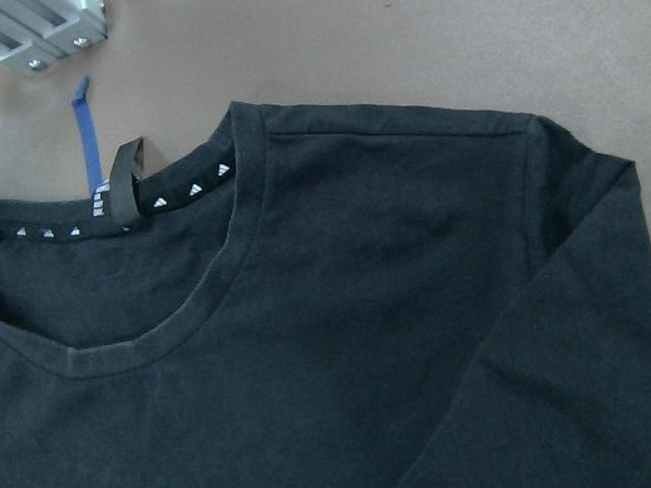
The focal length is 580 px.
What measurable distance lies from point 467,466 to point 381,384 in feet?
0.163

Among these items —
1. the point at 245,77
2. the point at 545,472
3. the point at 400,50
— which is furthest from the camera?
the point at 245,77

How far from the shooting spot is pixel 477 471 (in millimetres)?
236

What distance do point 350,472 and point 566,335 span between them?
0.111 m

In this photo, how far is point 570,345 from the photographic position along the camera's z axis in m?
0.230

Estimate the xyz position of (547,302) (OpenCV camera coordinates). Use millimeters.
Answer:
(90, 24, 234)

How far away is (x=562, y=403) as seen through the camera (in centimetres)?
22.8

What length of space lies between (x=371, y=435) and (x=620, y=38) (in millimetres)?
208

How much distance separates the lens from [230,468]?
0.278m

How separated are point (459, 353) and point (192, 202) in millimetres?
158

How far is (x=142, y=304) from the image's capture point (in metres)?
0.307

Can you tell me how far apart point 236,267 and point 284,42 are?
0.402 ft

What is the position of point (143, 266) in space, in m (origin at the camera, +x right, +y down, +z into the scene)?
(-0.097, 0.012, 0.311)

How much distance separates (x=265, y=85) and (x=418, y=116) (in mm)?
86

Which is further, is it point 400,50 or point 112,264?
point 112,264

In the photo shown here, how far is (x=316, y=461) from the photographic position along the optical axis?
0.265 meters

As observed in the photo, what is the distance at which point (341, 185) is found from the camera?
283mm

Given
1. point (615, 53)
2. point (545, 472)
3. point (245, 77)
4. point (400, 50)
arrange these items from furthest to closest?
point (245, 77) → point (400, 50) → point (615, 53) → point (545, 472)

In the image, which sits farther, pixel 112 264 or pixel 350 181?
pixel 112 264

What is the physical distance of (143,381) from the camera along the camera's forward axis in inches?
11.75

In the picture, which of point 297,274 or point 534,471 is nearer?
point 534,471

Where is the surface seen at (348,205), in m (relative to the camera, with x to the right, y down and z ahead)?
(0.011, -0.019, 0.280)

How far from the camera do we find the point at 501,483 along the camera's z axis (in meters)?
0.232
